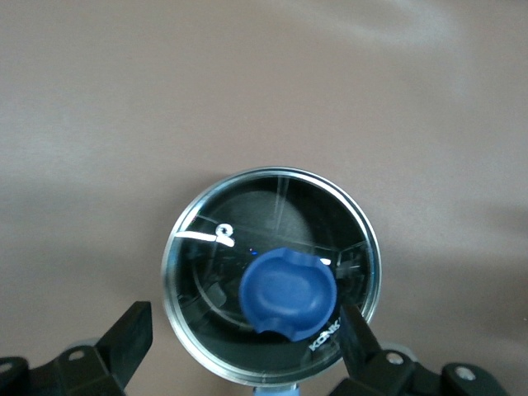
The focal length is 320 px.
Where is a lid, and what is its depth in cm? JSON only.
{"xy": [220, 319], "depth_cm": 29.3}
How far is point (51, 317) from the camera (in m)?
0.308
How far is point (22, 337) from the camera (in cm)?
30.4
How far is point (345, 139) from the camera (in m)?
0.346
